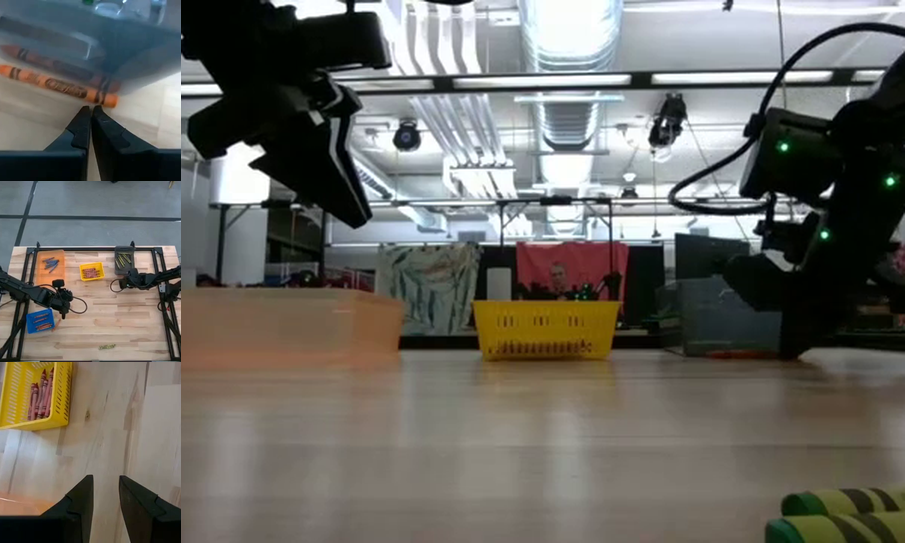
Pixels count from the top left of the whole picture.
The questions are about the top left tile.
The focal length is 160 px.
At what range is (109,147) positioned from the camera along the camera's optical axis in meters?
0.069

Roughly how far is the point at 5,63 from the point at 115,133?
0.099m

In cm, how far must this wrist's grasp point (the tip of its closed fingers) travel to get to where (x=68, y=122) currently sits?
1.8

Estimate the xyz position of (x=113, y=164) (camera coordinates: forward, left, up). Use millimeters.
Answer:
(65, -9, -29)

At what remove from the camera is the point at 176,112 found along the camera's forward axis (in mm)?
117

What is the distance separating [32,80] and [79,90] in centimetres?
3.4

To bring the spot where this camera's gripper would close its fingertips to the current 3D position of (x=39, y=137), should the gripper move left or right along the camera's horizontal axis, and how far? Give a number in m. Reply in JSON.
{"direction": "left", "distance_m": 0.036}

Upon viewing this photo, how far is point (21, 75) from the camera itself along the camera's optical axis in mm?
112

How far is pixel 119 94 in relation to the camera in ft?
0.386

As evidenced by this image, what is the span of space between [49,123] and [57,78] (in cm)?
3.2

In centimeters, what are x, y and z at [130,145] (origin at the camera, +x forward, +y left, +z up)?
(6.2, -1.5, -2.1)

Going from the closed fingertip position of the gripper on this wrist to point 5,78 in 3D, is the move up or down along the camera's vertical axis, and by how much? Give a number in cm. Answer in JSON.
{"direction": "up", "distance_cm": 2.7}

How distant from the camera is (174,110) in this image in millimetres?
117

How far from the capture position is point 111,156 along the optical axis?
6.6 centimetres

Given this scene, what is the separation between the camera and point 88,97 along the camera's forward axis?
0.372ft

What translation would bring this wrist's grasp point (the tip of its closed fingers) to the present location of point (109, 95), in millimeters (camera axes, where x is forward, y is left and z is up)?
(5, -11, 15)

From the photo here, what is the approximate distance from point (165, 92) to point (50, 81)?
0.082 meters

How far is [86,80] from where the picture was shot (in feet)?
0.370

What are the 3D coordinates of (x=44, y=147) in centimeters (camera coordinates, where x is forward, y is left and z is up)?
(10.6, 3.0, -3.8)

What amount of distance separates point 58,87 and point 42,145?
0.131 ft

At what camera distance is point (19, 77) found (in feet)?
0.369
